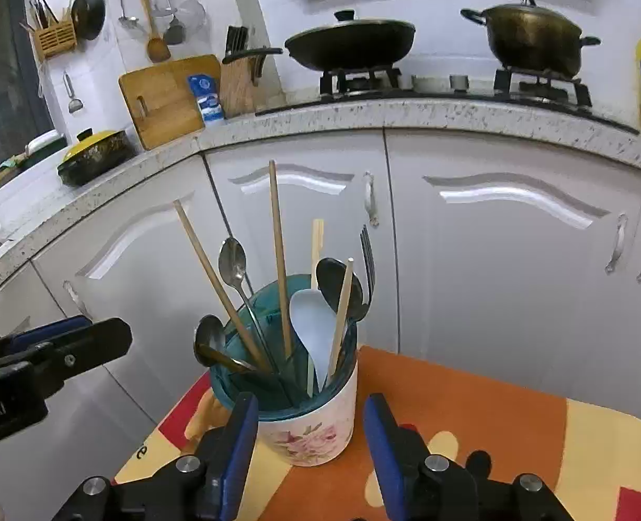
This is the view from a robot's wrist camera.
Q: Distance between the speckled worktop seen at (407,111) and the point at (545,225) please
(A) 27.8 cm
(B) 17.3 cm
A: A
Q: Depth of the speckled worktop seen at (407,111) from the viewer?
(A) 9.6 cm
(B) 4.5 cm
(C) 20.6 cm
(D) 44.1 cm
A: D
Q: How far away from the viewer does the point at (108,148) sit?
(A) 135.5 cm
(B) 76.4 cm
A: B
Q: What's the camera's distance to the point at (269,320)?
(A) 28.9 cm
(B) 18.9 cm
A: A
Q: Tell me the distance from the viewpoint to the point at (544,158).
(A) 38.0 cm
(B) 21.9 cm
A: A
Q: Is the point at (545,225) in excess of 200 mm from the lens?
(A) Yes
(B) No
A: A
